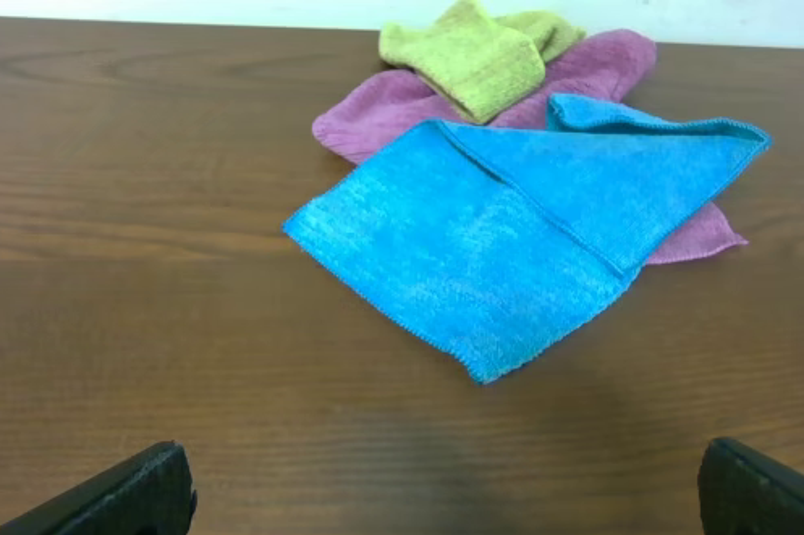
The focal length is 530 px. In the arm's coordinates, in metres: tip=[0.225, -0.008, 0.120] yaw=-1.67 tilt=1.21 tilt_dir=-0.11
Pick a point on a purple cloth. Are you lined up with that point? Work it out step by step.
Purple cloth: pixel (600, 67)
Where the gripper would land if lowered vertically: below the image
Error right in the image ≈ 0.139 m
Error up in the image ≈ 0.407 m
Image right, in the arm's axes = (cos(yaw), sin(yaw)) = (cos(-1.67), sin(-1.67)) = (-0.099, -0.995)
Image up, in the arm's axes = (-sin(yaw), cos(yaw)) = (0.995, -0.099)
Move = error right × image right + error up × image up = 0.139 × (-0.099, -0.995) + 0.407 × (0.995, -0.099) = (0.391, -0.179) m
Goal = tip + move = (0.225, -0.008) + (0.391, -0.179) = (0.616, -0.187) m
Length of the move = √(0.391² + (-0.179)²) = 0.430 m
Lined up (within 0.02 m)? 0.430 ≥ 0.02, so no
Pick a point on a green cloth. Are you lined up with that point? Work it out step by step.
Green cloth: pixel (479, 55)
Where the gripper would land if lowered vertically: below the image
Error right in the image ≈ 0.033 m
Error up in the image ≈ 0.377 m
Image right, in the arm's axes = (cos(yaw), sin(yaw)) = (cos(-1.67), sin(-1.67)) = (-0.099, -0.995)
Image up, in the arm's axes = (-sin(yaw), cos(yaw)) = (0.995, -0.099)
Move = error right × image right + error up × image up = 0.033 × (-0.099, -0.995) + 0.377 × (0.995, -0.099) = (0.372, -0.070) m
Goal = tip + move = (0.225, -0.008) + (0.372, -0.070) = (0.597, -0.078) m
Length of the move = √(0.372² + (-0.070)²) = 0.379 m
Lined up (within 0.02 m)? 0.379 ≥ 0.02, so no
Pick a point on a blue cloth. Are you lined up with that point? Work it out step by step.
Blue cloth: pixel (490, 228)
Where the gripper would land if lowered vertically: below the image
Error right in the image ≈ 0.036 m
Error up in the image ≈ 0.206 m
Image right, in the arm's axes = (cos(yaw), sin(yaw)) = (cos(-1.67), sin(-1.67)) = (-0.099, -0.995)
Image up, in the arm's axes = (-sin(yaw), cos(yaw)) = (0.995, -0.099)
Move = error right × image right + error up × image up = 0.036 × (-0.099, -0.995) + 0.206 × (0.995, -0.099) = (0.201, -0.056) m
Goal = tip + move = (0.225, -0.008) + (0.201, -0.056) = (0.426, -0.064) m
Length of the move = √(0.201² + (-0.056)²) = 0.209 m
Lined up (within 0.02 m)? 0.209 ≥ 0.02, so no
